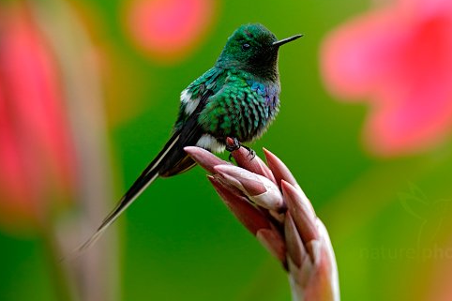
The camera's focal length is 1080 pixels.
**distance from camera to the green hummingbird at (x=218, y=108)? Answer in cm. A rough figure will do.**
30cm

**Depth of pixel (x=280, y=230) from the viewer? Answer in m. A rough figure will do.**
0.25m

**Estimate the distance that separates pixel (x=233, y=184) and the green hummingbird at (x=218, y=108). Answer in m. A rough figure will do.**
0.05m

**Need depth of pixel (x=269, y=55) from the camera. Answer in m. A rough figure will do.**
0.30m

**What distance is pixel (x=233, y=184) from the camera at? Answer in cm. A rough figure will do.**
26cm

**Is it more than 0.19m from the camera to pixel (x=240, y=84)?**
yes

